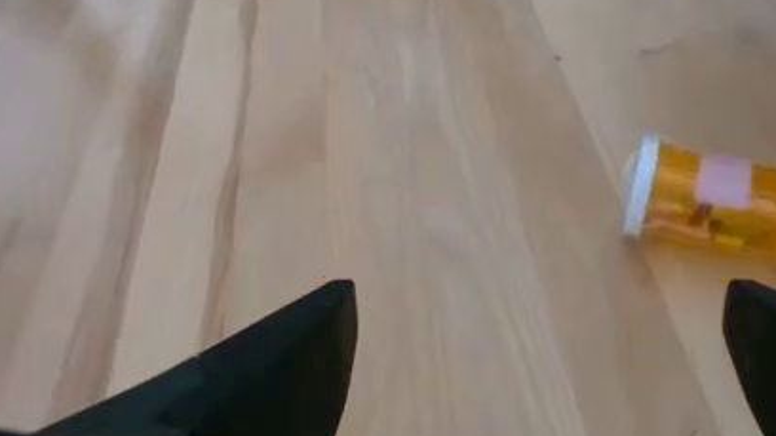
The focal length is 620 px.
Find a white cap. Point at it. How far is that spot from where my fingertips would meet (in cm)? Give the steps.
Where the fingertips would meet: at (540, 302), depth ≈ 10.9 cm
White cap: at (640, 168), depth ≈ 25.6 cm
Ahead = object depth - fingertip depth = 25.6 - 10.9 = 14.7 cm
Right of the fingertips ≈ 5.6 cm
Down from the fingertips ≈ -3.1 cm
Total distance = sqrt(ahead^2 + right^2 + down^2) = sqrt(14.7^2 + 5.6^2 + (-3.1)^2) = 16.0 cm
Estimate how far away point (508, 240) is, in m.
0.284
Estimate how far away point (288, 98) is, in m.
0.366
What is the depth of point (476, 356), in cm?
24.9
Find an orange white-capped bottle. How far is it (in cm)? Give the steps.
Location: (719, 202)
Edge pixels: (707, 246), (721, 156)
Apparent size = sqrt((721 - 707)^2 + (246 - 156)^2) = 91 px
Physical size ≈ 3.9 cm
Distance = focal length * physical size / apparent size = 620 * 3.9 / 91 = 26.6 cm
